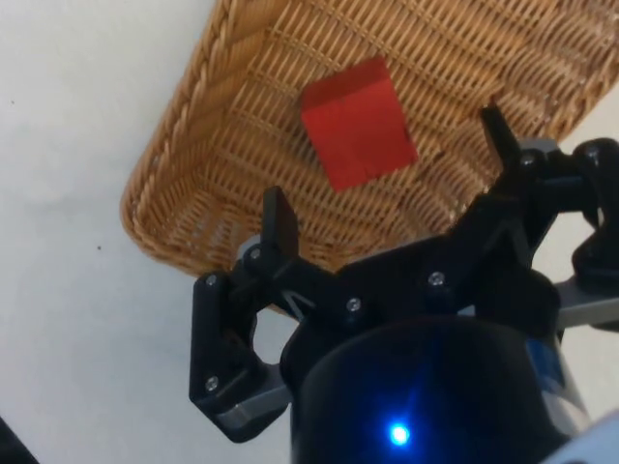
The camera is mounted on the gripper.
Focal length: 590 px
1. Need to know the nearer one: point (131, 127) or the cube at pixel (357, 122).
the cube at pixel (357, 122)
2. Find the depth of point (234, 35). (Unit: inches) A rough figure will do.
12 inches
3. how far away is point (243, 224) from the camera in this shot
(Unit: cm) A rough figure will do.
39 centimetres
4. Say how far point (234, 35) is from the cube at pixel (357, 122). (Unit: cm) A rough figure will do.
8 centimetres
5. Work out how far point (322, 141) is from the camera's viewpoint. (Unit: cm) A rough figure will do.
31 centimetres
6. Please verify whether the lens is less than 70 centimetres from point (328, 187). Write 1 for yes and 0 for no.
1
